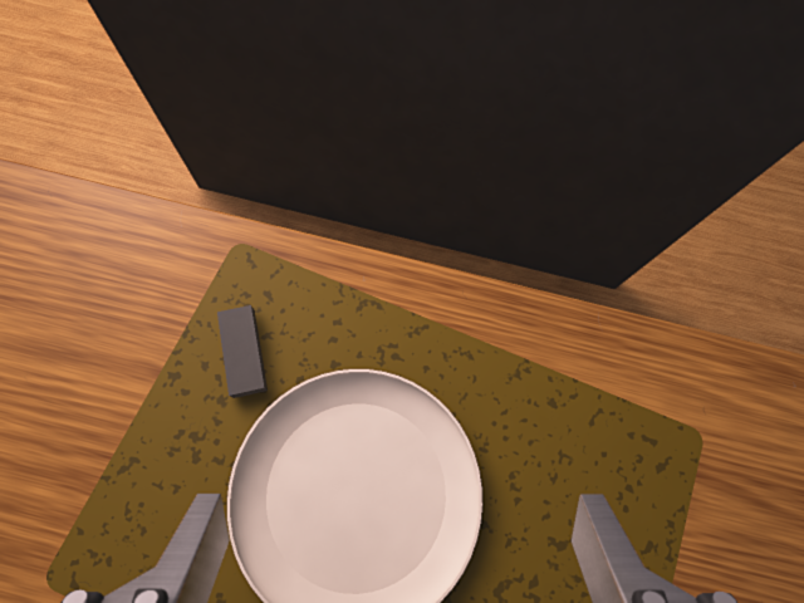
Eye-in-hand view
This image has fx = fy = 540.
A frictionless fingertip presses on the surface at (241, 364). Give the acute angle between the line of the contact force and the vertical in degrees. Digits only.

0

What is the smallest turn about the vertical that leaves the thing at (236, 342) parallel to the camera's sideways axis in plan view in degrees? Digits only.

77

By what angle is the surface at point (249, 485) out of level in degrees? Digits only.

25

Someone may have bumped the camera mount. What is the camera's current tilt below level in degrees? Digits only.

72

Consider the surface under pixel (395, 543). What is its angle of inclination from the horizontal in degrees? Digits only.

0

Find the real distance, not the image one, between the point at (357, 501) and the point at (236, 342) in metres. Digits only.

0.16

